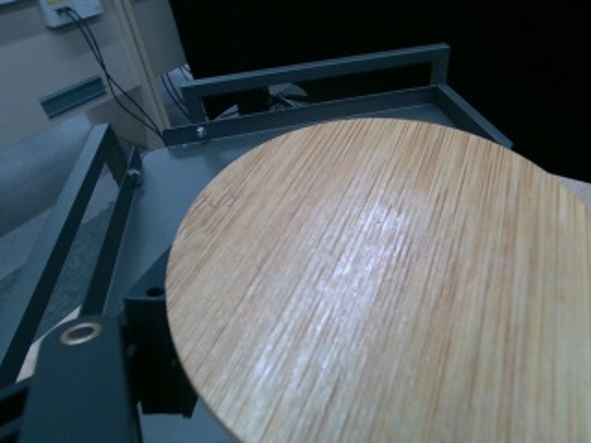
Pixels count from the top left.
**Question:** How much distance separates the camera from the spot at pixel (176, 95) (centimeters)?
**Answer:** 166.6 centimeters

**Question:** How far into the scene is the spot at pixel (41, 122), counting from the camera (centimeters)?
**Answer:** 127.6 centimeters

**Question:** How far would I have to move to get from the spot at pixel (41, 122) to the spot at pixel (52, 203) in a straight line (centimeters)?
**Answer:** 44.1 centimeters

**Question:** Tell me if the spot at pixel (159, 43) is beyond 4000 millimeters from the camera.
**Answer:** nope

